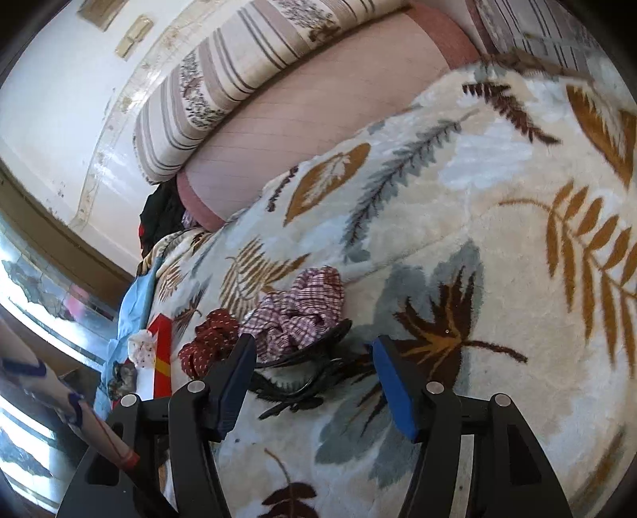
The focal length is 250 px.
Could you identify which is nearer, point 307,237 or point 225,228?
point 307,237

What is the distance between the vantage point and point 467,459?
8.1cm

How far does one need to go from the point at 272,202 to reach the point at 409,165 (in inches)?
9.78

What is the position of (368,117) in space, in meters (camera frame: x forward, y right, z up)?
(0.378, 0.101, 0.292)

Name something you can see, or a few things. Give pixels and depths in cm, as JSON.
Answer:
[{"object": "cream blanket", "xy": [498, 223], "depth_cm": 13.5}, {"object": "pink bolster", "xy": [319, 120], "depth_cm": 39.6}, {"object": "pink plaid scrunchie", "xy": [303, 315], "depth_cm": 18.0}]

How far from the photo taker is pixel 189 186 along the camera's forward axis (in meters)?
0.534

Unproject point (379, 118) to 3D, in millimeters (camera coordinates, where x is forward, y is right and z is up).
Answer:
(375, 121, 291)

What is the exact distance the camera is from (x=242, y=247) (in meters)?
0.376

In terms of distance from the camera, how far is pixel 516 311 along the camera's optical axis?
10.5cm

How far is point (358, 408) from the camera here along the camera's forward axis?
14.0 centimetres

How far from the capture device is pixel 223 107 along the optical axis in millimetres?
361

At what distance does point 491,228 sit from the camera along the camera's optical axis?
13.8 cm

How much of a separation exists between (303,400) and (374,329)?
0.074 meters

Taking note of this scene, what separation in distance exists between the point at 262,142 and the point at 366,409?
1.591 ft

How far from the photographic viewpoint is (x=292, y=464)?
139 mm

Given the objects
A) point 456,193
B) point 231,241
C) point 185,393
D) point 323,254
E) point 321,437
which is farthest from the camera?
point 231,241

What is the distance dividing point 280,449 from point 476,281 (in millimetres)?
185

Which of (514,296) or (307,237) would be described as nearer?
(514,296)
